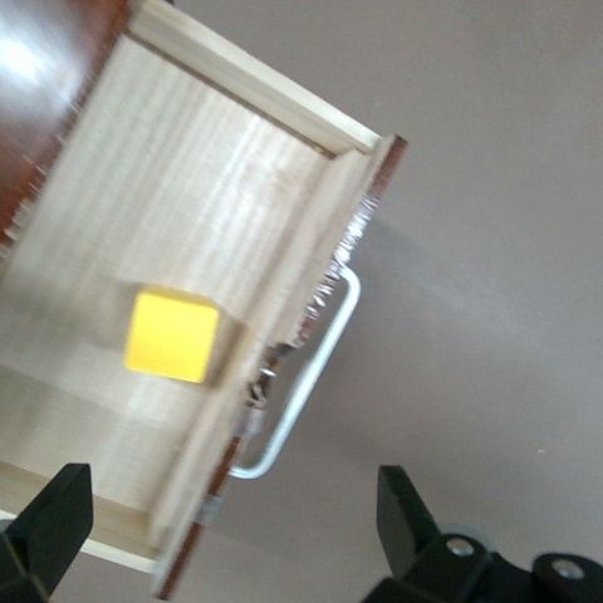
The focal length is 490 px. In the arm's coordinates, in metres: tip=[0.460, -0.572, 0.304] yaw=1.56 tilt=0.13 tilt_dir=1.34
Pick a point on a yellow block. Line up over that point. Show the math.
Yellow block: at (173, 325)
Spot straight below the gripper: (219, 363)
Error right in the picture ≈ -0.027 m
Error up in the picture ≈ 0.036 m
Picture right, in the arm's axes = (cos(yaw), sin(yaw)) = (cos(1.56), sin(1.56)) = (0.011, 1.000)
Picture up, in the arm's axes = (-sin(yaw), cos(yaw)) = (-1.000, 0.011)
Move = error right × picture right + error up × picture up = -0.027 × (0.011, 1.000) + 0.036 × (-1.000, 0.011) = (-0.036, -0.027) m
Target = tip + move = (0.460, -0.572) + (-0.036, -0.027) = (0.424, -0.599) m
Length of the move = √((-0.036)² + (-0.027)²) = 0.045 m
Already lined up (within 0.02 m)? 0.045 ≥ 0.02, so no
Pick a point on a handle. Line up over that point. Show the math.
Handle: at (309, 373)
Spot straight below the gripper: (219, 363)
Error right in the picture ≈ 0.063 m
Error up in the picture ≈ -0.006 m
Picture right, in the arm's axes = (cos(yaw), sin(yaw)) = (cos(1.56), sin(1.56)) = (0.011, 1.000)
Picture up, in the arm's axes = (-sin(yaw), cos(yaw)) = (-1.000, 0.011)
Move = error right × picture right + error up × picture up = 0.063 × (0.011, 1.000) + (-0.006) × (-1.000, 0.011) = (0.007, 0.063) m
Target = tip + move = (0.460, -0.572) + (0.007, 0.063) = (0.467, -0.509) m
Length of the move = √(0.007² + 0.063²) = 0.063 m
Already lined up (within 0.02 m)? 0.063 ≥ 0.02, so no
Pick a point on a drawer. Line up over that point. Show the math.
Drawer: at (206, 179)
Spot straight below the gripper: (219, 363)
Error right in the picture ≈ -0.004 m
Error up in the picture ≈ 0.130 m
Picture right, in the arm's axes = (cos(yaw), sin(yaw)) = (cos(1.56), sin(1.56)) = (0.011, 1.000)
Picture up, in the arm's axes = (-sin(yaw), cos(yaw)) = (-1.000, 0.011)
Move = error right × picture right + error up × picture up = -0.004 × (0.011, 1.000) + 0.130 × (-1.000, 0.011) = (-0.130, -0.003) m
Target = tip + move = (0.460, -0.572) + (-0.130, -0.003) = (0.330, -0.575) m
Length of the move = √((-0.130)² + (-0.003)²) = 0.130 m
Already lined up (within 0.02 m)? 0.130 ≥ 0.02, so no
